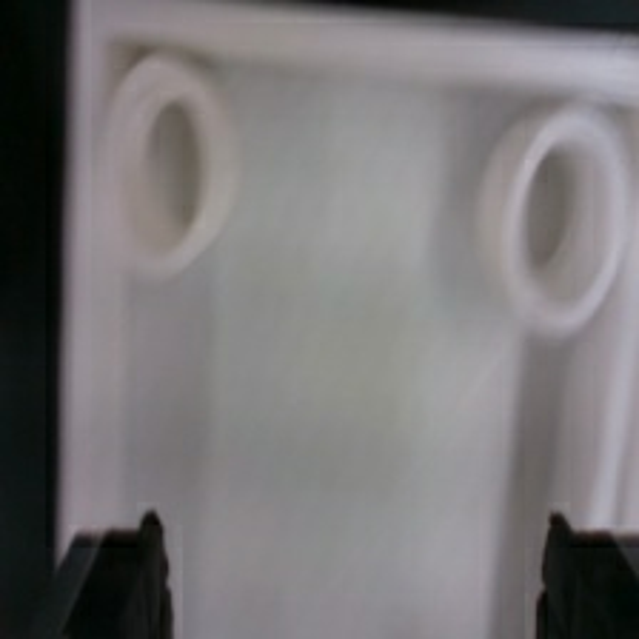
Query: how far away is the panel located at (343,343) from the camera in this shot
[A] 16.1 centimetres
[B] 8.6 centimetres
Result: [A]
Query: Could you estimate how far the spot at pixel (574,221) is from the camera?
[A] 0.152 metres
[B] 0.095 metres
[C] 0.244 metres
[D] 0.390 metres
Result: [A]
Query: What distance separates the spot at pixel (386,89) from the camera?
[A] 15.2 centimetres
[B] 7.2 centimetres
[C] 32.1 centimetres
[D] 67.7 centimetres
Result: [A]
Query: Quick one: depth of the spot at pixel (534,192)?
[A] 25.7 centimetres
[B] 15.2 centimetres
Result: [B]
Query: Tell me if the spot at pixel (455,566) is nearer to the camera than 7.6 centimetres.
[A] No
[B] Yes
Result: [A]
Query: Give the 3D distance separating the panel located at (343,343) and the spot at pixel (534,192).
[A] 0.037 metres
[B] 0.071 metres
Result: [B]
